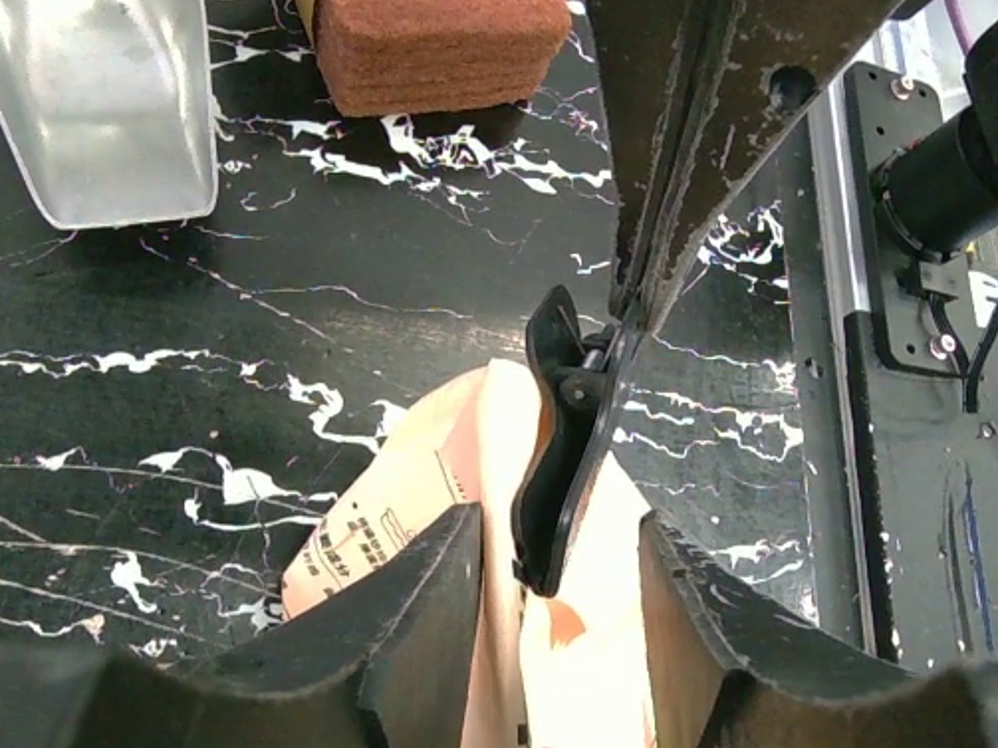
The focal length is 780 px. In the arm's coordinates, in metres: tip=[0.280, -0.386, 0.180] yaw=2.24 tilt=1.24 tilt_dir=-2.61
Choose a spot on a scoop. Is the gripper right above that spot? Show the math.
Scoop: at (86, 34)
Where the gripper would land: (536, 541)
Offset right in the picture ≈ -0.148 m
Offset up in the picture ≈ 0.216 m
Picture right, in the arm's axes = (cos(yaw), sin(yaw)) = (cos(2.24), sin(2.24)) = (-0.620, 0.784)
Picture up, in the arm's axes = (-sin(yaw), cos(yaw)) = (-0.784, -0.620)
Move = offset right * picture right + offset up * picture up = -0.148 * (-0.620, 0.784) + 0.216 * (-0.784, -0.620) = (-0.078, -0.250) m
Target = tip + move = (0.280, -0.386) + (-0.078, -0.250) = (0.202, -0.636) m
Distance to move = sqrt((-0.078)^2 + (-0.250)^2) = 0.262 m
Lined up (within 0.02 m)? 0.262 >= 0.02, so no
